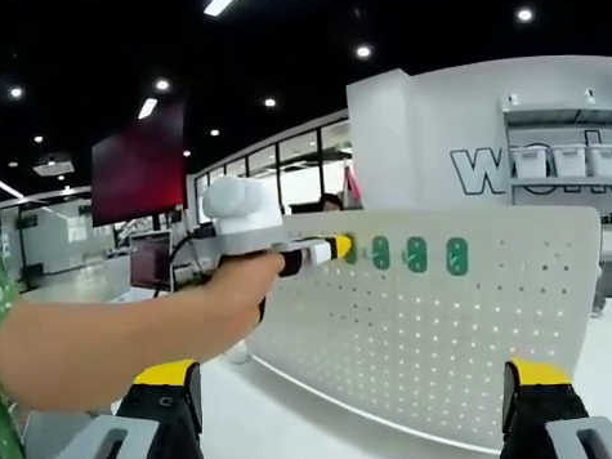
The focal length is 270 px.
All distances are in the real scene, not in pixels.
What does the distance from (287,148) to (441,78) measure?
300.5 centimetres

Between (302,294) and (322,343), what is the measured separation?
97 mm

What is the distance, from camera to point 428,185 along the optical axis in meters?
2.586

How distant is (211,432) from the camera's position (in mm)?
388

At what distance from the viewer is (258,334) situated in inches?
24.83

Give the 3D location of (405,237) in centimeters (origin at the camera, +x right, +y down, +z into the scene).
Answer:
(12.1, 1.0, 31.9)

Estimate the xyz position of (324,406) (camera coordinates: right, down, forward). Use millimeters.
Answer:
(22, 346, 453)

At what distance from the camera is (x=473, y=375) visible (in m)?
0.262

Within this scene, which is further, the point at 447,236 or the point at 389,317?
the point at 389,317

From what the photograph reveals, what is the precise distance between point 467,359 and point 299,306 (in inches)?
12.02

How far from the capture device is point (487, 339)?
0.248m

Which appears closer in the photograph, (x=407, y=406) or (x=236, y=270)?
(x=236, y=270)

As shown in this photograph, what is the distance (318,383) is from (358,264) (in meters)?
0.288

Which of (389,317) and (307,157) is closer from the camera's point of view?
(389,317)

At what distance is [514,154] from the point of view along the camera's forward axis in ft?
4.967

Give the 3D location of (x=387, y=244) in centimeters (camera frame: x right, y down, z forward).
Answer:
(10.4, 1.9, 33.9)

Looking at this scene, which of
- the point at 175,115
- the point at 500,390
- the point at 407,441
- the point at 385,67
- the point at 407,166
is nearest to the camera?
the point at 500,390

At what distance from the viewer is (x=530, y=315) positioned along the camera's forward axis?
0.688 ft

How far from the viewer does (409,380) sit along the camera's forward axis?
33.5 centimetres

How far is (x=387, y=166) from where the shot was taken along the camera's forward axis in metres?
2.644

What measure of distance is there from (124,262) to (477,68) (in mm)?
4981

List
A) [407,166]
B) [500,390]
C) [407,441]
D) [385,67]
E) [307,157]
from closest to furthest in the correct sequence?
1. [500,390]
2. [407,441]
3. [407,166]
4. [385,67]
5. [307,157]

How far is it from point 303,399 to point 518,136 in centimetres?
263.3
